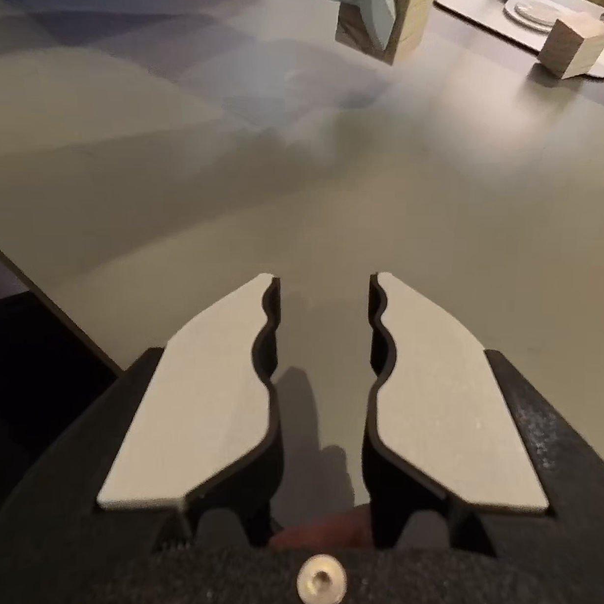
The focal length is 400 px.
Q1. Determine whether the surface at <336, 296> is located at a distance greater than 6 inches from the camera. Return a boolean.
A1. True

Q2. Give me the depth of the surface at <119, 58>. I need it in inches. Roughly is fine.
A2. 12

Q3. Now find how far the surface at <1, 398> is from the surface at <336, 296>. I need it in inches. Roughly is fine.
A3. 10

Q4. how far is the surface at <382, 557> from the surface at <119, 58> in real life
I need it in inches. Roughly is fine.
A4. 15

